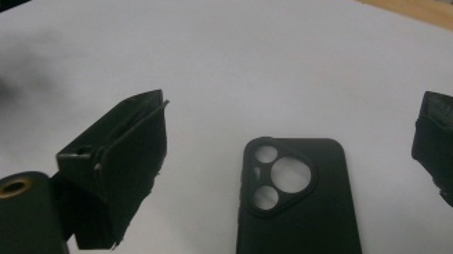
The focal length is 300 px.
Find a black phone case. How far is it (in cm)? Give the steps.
Pixel: (307, 228)
Edges: (241, 196), (351, 196)
Size in the image = 351 - 241 = 110 px
Actual size: about 7.5 cm
Depth = focal length * actual size / size in the image = 300 * 7.5 / 110 = 20.5 cm
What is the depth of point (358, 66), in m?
0.306
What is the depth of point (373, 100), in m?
0.275
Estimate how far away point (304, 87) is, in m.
0.290
